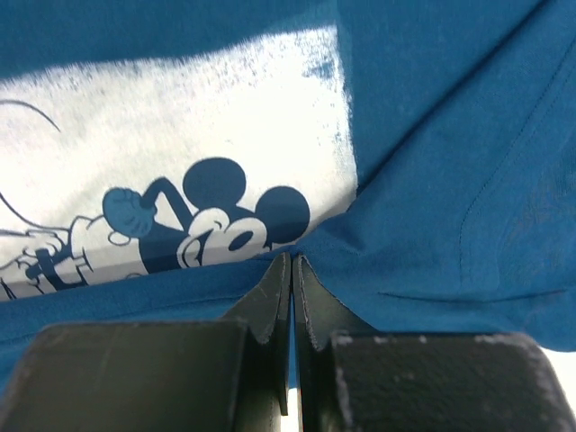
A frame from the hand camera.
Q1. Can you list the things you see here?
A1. A blue piece of fabric with a white cartoon print, a white surface beneath it, and a black gripper.

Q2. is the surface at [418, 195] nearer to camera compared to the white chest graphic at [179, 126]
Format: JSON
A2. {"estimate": false}

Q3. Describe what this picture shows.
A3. A black gripper is positioned over a crumpled blue cloth with a white panel showing a cartoon mouse, lying on a white surface.

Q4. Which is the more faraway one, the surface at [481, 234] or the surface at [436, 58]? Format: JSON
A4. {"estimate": "surface at [481, 234]"}

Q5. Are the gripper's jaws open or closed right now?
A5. The gripper looks closed, with its two black fingers together.

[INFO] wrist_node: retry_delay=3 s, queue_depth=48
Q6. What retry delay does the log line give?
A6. The retry delay is 3 s.

